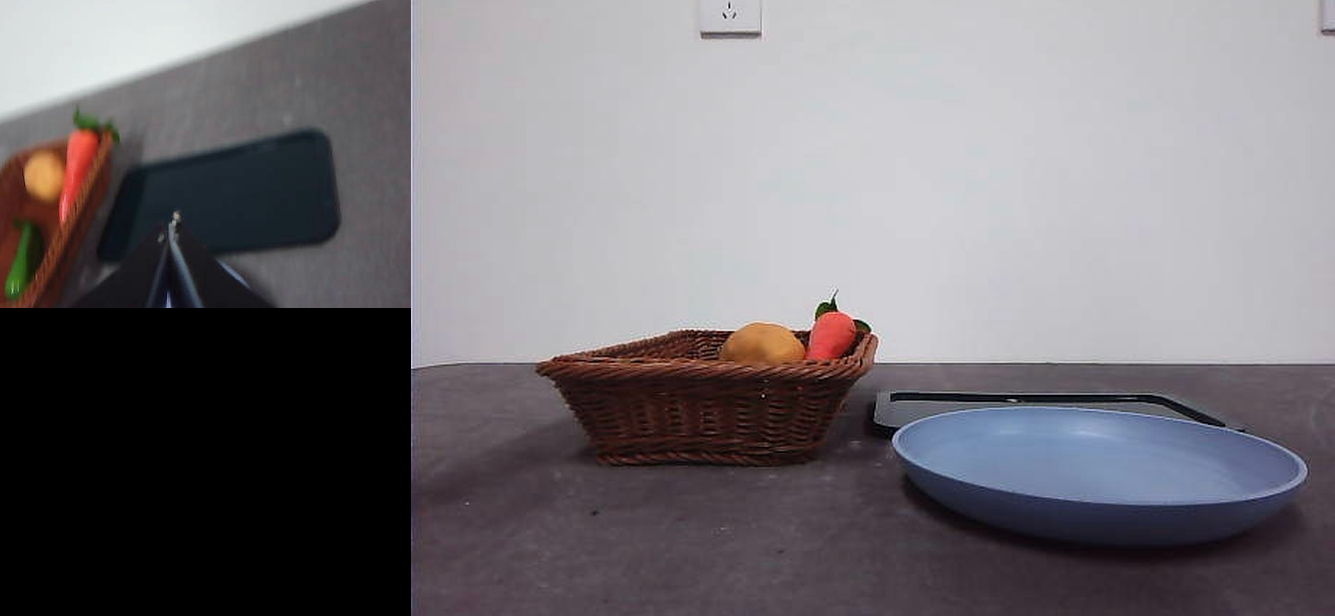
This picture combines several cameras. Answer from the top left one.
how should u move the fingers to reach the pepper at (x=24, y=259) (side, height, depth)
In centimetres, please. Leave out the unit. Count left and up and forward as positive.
(16.5, -21.6, 29.9)
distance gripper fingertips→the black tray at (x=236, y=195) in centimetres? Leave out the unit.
34.9
